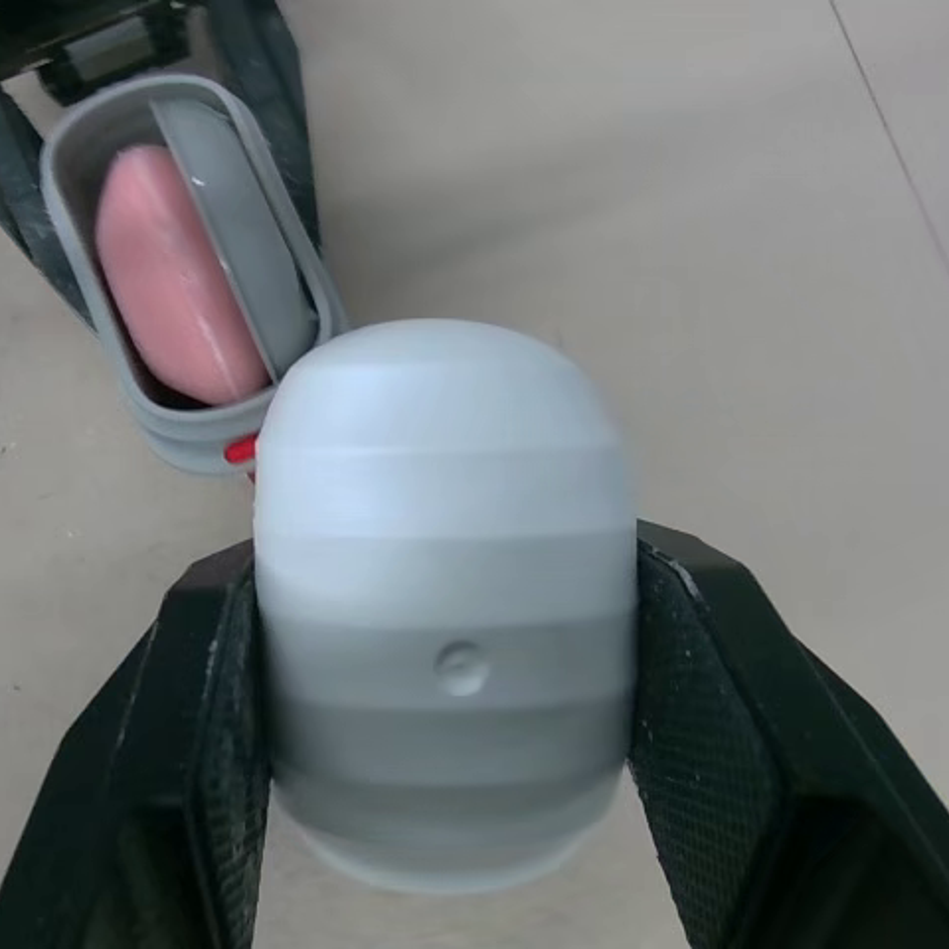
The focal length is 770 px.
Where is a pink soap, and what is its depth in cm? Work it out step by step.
Pixel: (161, 265)
Edge pixels: (114, 159), (220, 404)
Span in pixels = sqrt((220 - 114)^2 + (404 - 159)^2) = 267 px
True span ≈ 4.7 cm
Distance = focal length * true span / span in pixels = 770 * 4.7 / 267 = 13.6 cm
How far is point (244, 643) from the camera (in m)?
0.08
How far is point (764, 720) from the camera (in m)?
0.06
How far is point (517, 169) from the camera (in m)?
0.23
